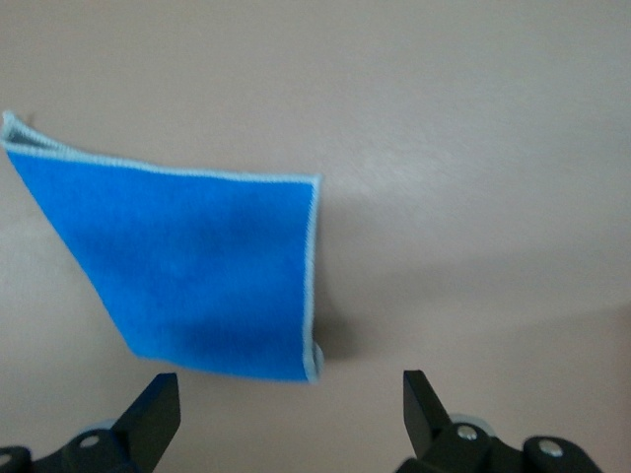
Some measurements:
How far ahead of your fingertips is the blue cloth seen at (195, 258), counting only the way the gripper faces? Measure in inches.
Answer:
Around 3.9 in to go.
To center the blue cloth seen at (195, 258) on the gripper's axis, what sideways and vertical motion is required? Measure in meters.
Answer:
Move the gripper 0.071 m left and 0.035 m up.
